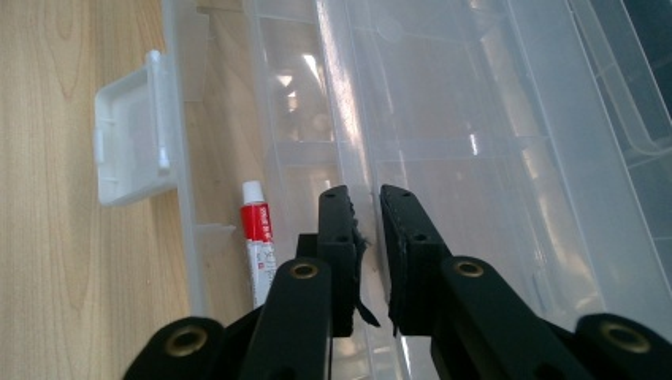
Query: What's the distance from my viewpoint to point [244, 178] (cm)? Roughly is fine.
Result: 27 cm, roughly.
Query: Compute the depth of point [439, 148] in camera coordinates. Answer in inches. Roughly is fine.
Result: 9 in or so.
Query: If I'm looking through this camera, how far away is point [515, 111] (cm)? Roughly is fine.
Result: That's 24 cm.
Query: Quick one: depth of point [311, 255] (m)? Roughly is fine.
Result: Close to 0.09 m.
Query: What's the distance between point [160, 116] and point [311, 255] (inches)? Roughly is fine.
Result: approx 5 in
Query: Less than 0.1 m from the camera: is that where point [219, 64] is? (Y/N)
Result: N
